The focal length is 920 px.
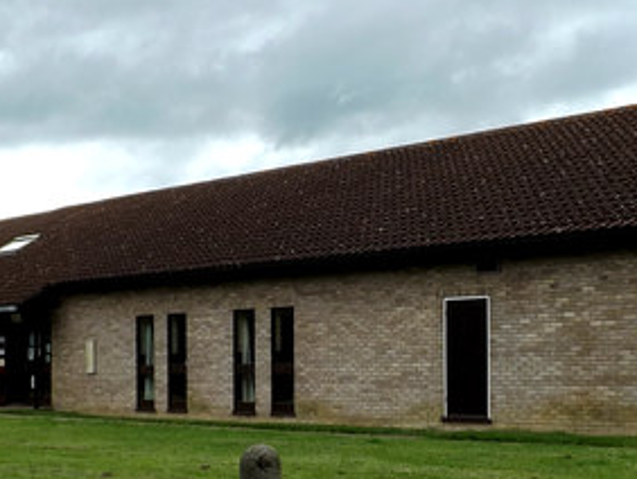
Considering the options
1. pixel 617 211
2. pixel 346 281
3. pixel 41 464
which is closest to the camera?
pixel 41 464

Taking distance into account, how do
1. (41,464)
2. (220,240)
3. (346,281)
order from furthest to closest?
1. (220,240)
2. (346,281)
3. (41,464)

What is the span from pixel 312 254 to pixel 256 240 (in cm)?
269

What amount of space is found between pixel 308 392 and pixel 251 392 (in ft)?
6.10

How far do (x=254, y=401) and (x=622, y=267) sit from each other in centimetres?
913

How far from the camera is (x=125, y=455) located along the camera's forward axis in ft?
41.2

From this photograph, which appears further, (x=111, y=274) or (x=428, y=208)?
(x=111, y=274)

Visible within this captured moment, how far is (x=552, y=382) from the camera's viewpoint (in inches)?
647

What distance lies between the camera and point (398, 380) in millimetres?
18485

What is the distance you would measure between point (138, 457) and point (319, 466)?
8.80 feet

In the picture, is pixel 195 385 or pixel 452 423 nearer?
pixel 452 423

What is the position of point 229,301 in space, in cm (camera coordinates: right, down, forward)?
(-208, 148, 2162)

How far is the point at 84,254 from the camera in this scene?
26876 mm

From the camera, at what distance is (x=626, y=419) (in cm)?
1547

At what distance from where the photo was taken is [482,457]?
12.4 meters

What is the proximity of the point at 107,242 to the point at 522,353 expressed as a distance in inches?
566

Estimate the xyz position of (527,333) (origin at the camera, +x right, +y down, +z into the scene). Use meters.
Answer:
(3.88, 1.74, 16.84)

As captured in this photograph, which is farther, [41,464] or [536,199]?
[536,199]

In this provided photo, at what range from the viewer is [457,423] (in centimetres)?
1752

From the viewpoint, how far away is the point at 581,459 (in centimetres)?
1183

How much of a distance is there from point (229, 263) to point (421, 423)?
19.8 ft

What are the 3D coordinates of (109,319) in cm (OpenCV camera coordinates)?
(-546, 213, 2422)

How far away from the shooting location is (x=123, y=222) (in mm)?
28539
